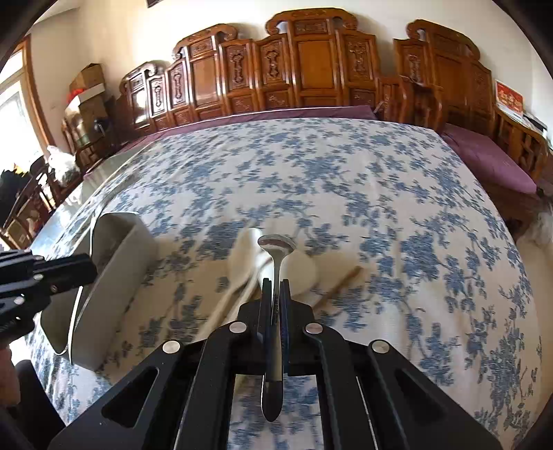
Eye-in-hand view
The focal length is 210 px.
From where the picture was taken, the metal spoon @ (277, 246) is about 19.5 cm away.
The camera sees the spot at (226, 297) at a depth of 19.6 cm.
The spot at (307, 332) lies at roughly 7.7 cm from the camera.
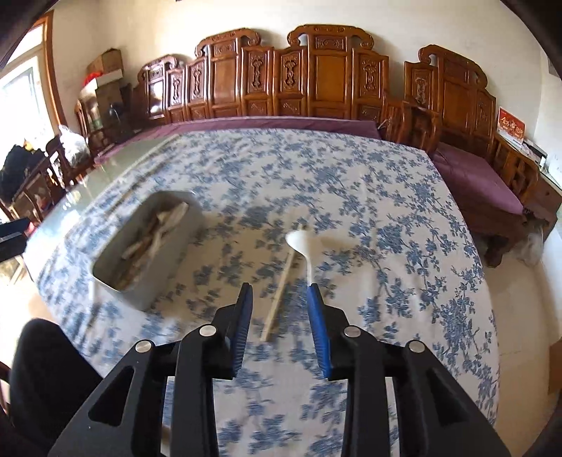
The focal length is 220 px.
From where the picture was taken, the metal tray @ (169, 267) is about 28.6 cm away.
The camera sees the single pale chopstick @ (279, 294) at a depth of 26.7 cm.
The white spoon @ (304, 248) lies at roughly 28.7 cm from the camera.
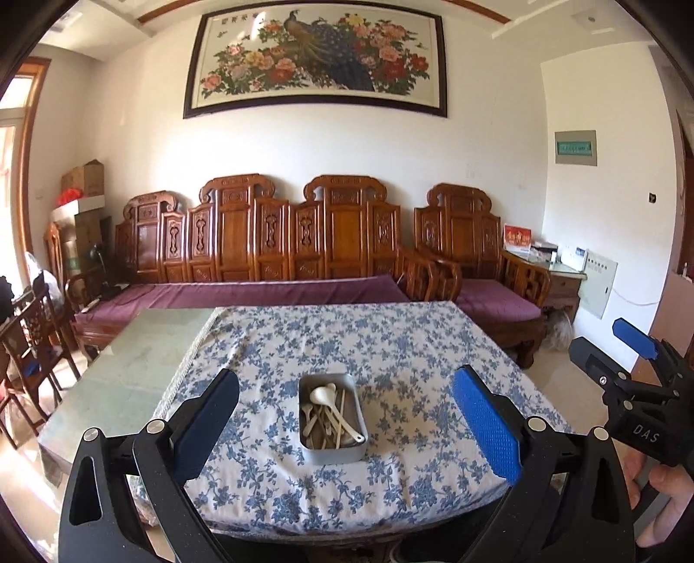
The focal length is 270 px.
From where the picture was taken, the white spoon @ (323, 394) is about 53.6 cm away.
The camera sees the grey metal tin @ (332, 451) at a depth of 39.8 cm.
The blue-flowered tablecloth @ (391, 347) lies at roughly 78.9 cm from the camera.
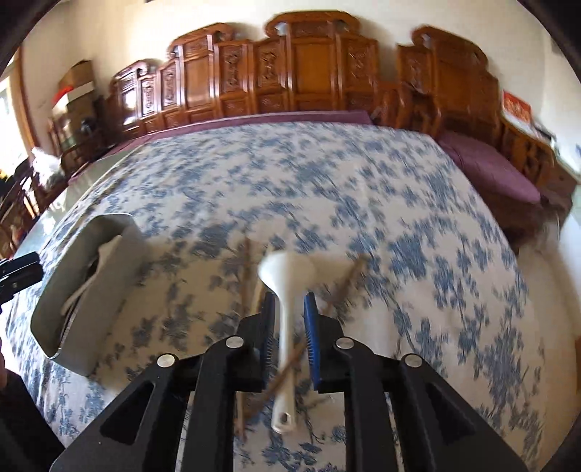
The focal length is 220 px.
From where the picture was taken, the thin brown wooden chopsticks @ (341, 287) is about 20.6 cm away.
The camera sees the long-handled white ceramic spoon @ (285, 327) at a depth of 17.4 cm.
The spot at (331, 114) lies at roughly 97.3 cm from the camera.
